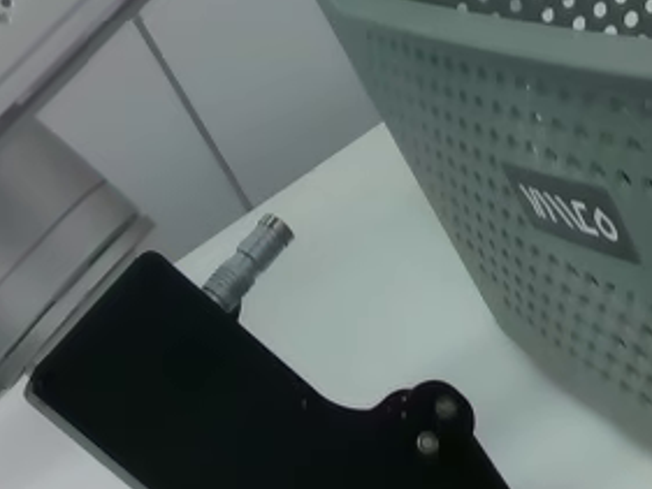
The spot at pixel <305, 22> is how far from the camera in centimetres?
82.6 cm.

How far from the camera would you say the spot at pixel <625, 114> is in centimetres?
29.5 cm.

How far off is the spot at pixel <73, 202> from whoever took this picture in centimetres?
30.0 cm.

